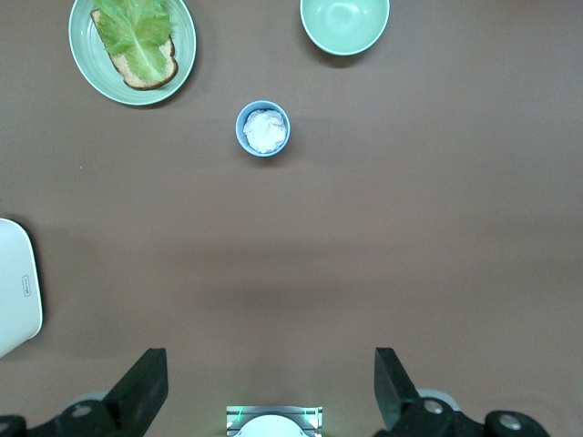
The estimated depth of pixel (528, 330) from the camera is 69 cm.
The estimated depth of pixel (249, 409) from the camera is 71 cm.
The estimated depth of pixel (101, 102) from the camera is 60 cm.
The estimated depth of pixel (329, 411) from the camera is 72 cm.
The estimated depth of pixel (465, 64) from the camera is 59 cm.
